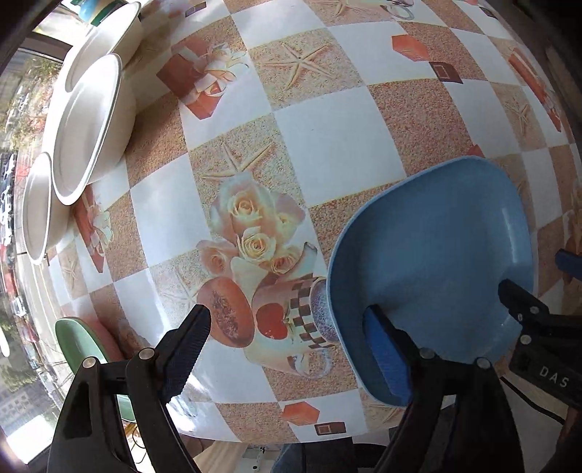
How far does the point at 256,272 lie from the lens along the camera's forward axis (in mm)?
174

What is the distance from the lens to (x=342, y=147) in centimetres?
15.1

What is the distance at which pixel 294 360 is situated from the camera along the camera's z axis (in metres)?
0.180

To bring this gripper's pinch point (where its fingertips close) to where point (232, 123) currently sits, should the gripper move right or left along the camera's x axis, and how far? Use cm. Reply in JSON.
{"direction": "left", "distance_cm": 4.5}

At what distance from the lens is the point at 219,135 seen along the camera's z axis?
0.546 feet

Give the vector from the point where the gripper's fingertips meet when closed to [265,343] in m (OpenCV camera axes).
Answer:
(-0.018, 0.048, 0.052)

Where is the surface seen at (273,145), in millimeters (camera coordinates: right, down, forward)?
(-10, -78, 160)

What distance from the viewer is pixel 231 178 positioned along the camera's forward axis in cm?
16.9

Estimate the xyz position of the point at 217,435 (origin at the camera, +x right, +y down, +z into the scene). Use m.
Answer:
(-0.095, 0.257, 0.217)

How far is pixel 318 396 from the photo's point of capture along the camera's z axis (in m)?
0.180

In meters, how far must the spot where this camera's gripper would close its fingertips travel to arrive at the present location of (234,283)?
0.065

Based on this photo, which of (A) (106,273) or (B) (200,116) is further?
(A) (106,273)

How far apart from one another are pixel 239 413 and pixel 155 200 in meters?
0.247

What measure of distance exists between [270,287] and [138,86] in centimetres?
28.8

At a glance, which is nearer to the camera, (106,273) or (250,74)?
(250,74)

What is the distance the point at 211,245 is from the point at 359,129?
0.149 meters

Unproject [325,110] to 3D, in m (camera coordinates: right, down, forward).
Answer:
(0.030, -0.107, 0.149)

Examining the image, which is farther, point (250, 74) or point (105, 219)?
point (105, 219)

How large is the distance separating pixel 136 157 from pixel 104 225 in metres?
0.095

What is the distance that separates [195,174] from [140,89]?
162 millimetres

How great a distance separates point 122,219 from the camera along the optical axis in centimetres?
20.0

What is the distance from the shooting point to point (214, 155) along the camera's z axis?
0.555 ft

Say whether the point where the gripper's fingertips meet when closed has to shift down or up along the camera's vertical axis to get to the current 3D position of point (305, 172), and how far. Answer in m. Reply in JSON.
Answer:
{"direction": "up", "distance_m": 0.090}

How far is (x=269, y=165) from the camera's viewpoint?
16.2 cm

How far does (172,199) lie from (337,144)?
14.9cm
